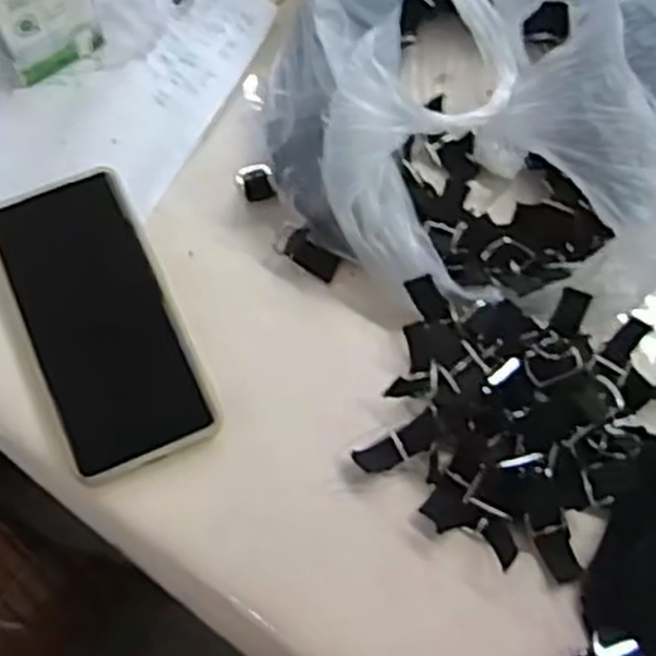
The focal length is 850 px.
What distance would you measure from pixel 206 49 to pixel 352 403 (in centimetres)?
23.1

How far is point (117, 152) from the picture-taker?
0.48 meters

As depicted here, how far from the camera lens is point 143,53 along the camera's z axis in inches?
19.87

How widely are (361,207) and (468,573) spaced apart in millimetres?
184

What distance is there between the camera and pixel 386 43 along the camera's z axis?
0.42 m

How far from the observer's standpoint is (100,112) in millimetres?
491

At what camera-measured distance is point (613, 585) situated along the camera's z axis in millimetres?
389

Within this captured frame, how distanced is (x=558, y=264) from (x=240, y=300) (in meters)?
0.17

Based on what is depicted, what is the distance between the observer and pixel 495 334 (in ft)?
1.38

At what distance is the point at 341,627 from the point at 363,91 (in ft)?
0.83

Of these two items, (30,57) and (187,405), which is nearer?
(187,405)

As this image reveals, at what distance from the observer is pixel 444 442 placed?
0.41 metres

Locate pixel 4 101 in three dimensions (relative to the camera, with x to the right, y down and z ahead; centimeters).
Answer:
(-18.9, -13.2, 49.5)

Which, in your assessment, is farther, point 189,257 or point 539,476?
point 189,257

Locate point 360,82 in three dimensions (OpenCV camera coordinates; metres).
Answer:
(0.015, -0.117, 0.406)

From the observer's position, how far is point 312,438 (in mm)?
420

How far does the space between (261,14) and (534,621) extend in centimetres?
36.9

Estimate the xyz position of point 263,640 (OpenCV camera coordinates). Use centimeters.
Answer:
(-3.1, 14.7, 39.4)

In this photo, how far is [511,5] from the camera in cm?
45.1

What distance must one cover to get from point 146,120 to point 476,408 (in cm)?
24.7

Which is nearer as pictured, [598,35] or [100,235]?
[598,35]
